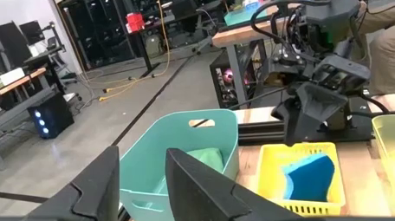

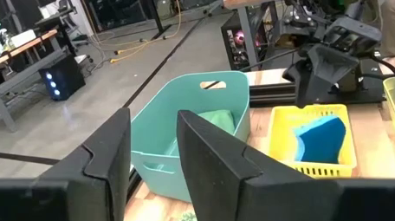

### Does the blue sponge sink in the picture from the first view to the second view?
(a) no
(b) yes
(a)

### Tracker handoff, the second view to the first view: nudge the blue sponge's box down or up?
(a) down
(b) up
(a)

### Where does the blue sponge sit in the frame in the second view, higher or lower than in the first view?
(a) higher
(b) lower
(a)

